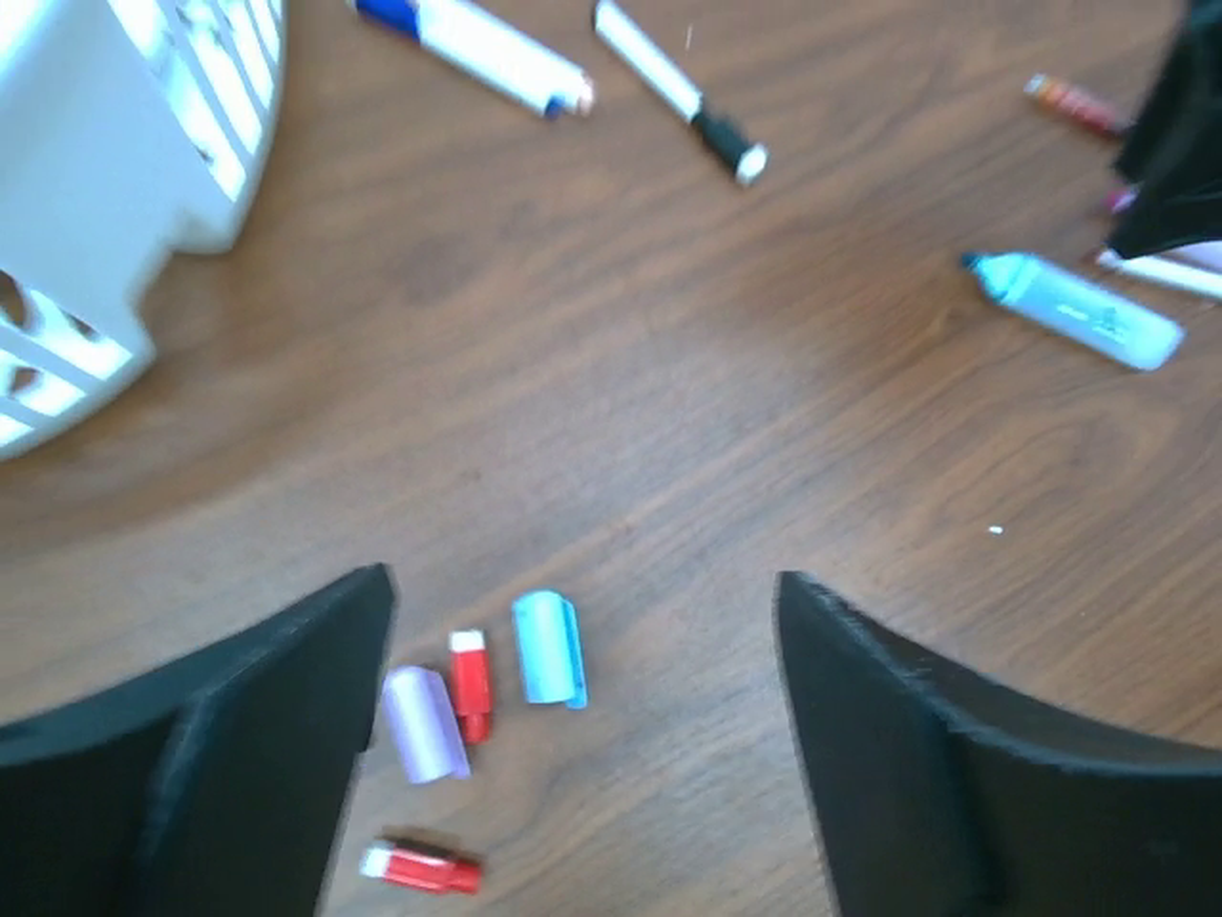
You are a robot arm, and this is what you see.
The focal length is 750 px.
The physical width of the blue pen cap near <545, 616> comes out to 2 centimetres.
A ruler laid along the blue pen cap near <545, 616> would read about 4 centimetres.
